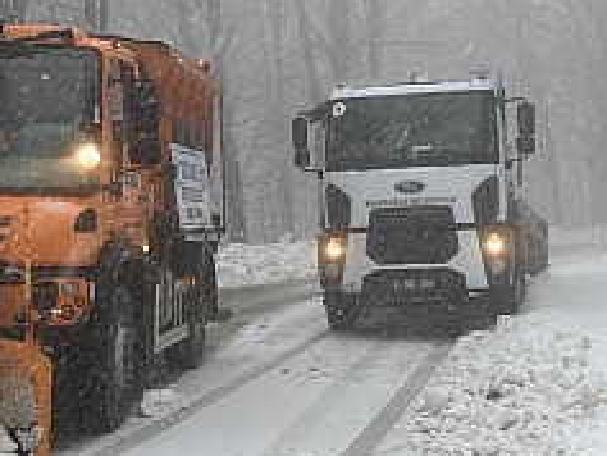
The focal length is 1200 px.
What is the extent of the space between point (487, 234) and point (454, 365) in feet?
9.28

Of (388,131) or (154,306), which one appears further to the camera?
(388,131)

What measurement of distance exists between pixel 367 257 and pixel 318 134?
5.63 ft

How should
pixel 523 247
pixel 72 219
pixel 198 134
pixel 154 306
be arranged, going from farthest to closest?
pixel 523 247, pixel 198 134, pixel 154 306, pixel 72 219

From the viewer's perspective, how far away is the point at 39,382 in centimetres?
642

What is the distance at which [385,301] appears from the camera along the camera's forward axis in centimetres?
1411

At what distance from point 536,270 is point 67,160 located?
13045mm

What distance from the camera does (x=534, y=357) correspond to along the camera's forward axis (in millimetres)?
10404

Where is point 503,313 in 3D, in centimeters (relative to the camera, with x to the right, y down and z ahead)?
(242, 105, 1467)

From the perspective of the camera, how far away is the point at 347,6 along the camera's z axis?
1439 inches

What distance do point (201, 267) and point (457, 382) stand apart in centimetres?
348

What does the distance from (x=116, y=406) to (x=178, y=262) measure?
279 cm

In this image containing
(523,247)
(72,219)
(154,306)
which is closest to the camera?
(72,219)

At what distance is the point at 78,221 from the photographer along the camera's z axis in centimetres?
803

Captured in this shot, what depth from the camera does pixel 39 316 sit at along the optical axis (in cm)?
773

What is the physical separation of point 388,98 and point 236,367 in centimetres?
402

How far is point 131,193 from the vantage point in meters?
9.28

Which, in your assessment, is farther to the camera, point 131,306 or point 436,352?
point 436,352

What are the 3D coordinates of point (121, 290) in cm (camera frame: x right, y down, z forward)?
(-135, 47, 886)

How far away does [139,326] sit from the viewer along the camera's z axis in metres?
9.50

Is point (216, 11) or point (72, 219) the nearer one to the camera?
point (72, 219)

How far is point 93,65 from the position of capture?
29.5 ft

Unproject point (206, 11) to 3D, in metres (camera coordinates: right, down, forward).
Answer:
(-2.43, -5.35, 30.14)
